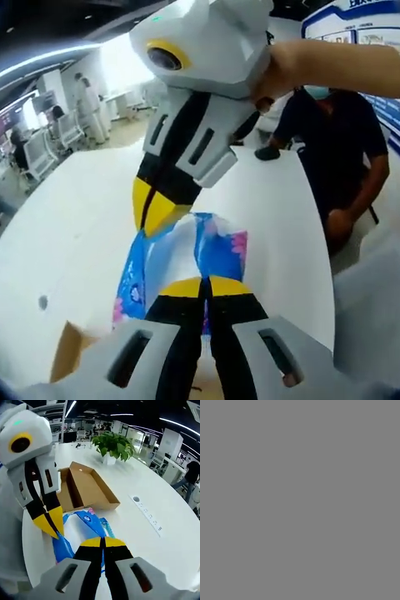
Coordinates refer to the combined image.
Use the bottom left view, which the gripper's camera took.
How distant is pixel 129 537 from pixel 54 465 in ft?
1.09

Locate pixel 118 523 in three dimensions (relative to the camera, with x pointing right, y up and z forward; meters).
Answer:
(0.074, -0.097, 0.348)

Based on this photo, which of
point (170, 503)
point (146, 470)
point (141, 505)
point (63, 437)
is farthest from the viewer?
point (63, 437)

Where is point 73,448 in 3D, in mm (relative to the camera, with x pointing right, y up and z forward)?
(-374, 707, 1034)

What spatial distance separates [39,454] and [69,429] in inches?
271.76

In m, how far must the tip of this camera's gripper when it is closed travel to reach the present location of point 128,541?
0.22

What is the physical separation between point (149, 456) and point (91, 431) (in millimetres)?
4305

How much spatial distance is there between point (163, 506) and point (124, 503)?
0.28 metres

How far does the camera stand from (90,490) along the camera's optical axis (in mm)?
393

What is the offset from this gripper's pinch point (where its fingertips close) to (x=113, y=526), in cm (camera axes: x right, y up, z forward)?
(3.8, -5.4, 20.6)

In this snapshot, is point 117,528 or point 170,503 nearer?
point 117,528

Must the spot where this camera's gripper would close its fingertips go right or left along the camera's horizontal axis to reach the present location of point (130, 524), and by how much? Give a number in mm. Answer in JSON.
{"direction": "right", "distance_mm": 114}

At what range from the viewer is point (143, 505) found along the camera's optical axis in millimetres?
434

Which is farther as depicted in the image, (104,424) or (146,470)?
(104,424)

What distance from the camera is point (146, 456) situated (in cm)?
388.3

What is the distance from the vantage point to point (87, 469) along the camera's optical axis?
0.51 meters

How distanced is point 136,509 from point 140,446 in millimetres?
5951

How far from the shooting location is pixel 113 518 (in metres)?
0.36

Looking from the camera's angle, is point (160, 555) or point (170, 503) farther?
point (170, 503)

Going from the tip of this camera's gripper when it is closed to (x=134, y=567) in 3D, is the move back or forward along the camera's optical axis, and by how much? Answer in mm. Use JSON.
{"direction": "back", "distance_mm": 80}

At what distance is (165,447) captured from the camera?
3252 millimetres

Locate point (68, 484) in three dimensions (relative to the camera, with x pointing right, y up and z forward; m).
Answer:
(-0.181, 0.087, 0.476)

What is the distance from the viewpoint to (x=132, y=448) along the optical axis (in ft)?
1.99

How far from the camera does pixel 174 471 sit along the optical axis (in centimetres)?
188.3

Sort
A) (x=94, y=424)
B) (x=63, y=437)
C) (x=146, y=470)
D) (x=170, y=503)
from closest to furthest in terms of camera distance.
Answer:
1. (x=170, y=503)
2. (x=146, y=470)
3. (x=63, y=437)
4. (x=94, y=424)

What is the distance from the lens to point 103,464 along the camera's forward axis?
28.74 inches
